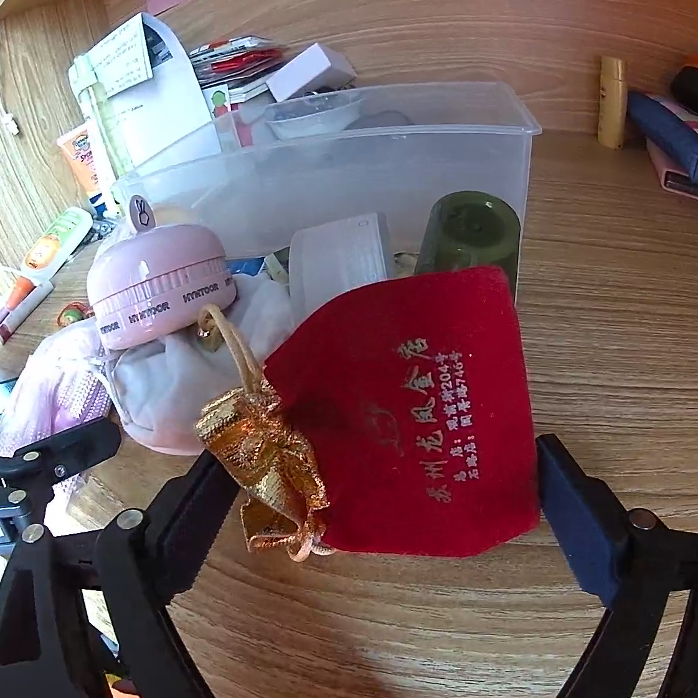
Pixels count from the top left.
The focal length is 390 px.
more remote of the red velvet pouch at 405,385 and the white box at 319,68: white box
required jaw opening for the red velvet pouch at 405,385 (cm): 6
range the red velvet pouch at 405,385 to the white box at 319,68 (cm): 36
